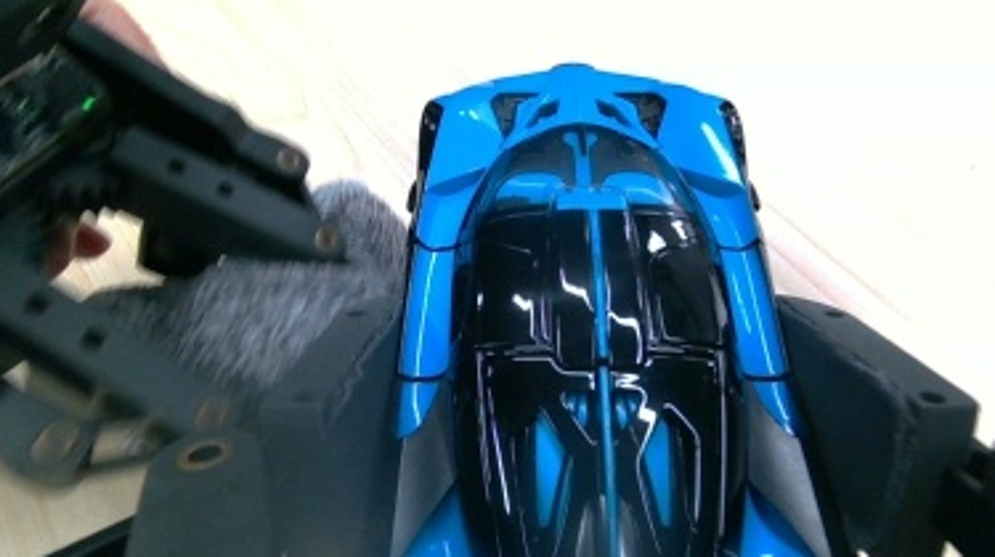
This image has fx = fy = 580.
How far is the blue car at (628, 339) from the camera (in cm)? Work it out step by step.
Real size ≈ 5.2 cm
Edges: (402, 341), (779, 339)
Apparent size = sqrt((779 - 402)^2 + (341 - 339)^2) = 377 px
Depth = focal length * real size / apparent size = 580 * 5.2 / 377 = 8.0 cm
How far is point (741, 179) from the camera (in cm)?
9.3
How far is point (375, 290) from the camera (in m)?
0.134
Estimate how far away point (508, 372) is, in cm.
7.4
